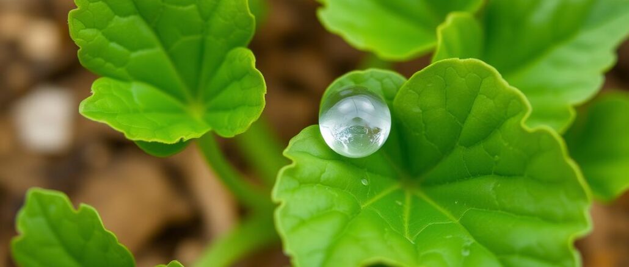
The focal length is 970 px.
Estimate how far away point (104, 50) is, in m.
0.126
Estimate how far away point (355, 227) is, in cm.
11.2
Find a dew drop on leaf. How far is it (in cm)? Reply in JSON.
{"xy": [355, 122], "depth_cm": 11.5}
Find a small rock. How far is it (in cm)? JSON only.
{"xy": [45, 119], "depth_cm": 19.3}
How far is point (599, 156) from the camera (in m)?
0.155
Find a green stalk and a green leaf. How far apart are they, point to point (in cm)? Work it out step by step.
Green stalk: pixel (231, 175), depth ≈ 14.9 cm
Green leaf: pixel (162, 147), depth ≈ 12.4 cm
Gap in the image plane ≈ 0.8 cm
Depth gap = 14.9 - 12.4 = 2.5 cm
Straight-line distance = sqrt(gap in the image plane^2 + depth gap^2) = sqrt(0.8^2 + 2.5^2) = 2.6 cm
